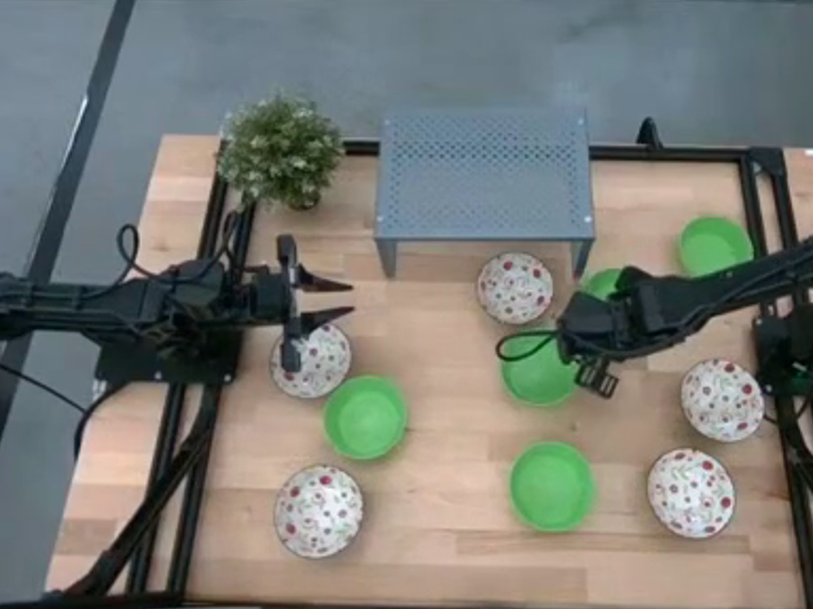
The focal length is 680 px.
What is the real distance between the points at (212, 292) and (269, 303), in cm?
6.7
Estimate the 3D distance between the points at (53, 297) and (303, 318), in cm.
31.5
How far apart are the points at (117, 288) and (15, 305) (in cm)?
11.9
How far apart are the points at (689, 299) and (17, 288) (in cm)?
82.9
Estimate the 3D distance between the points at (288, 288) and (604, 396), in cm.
45.6
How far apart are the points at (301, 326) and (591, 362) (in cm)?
39.2
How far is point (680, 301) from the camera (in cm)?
75.4
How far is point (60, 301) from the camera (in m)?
0.858
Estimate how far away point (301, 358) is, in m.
0.921
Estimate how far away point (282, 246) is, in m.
0.904
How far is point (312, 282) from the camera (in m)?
0.911
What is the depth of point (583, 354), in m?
0.827
